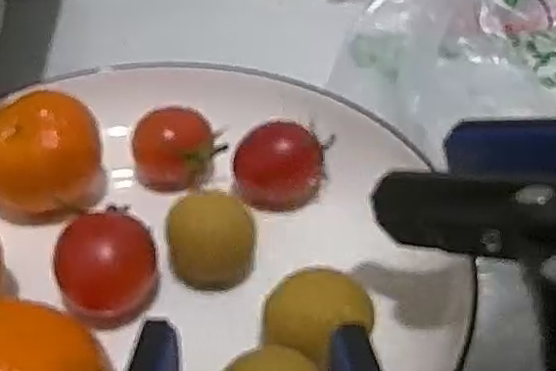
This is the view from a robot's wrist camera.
[request] From this vantage point, how far off is the tomato at (x=106, y=270)? (Unit: millimeters) Digits only.
[reply] 151
[request] Planning a pinch grasp on the tomato at (x=106, y=270): how wide is it? (Unit: millimeters) Digits only.
[reply] 27
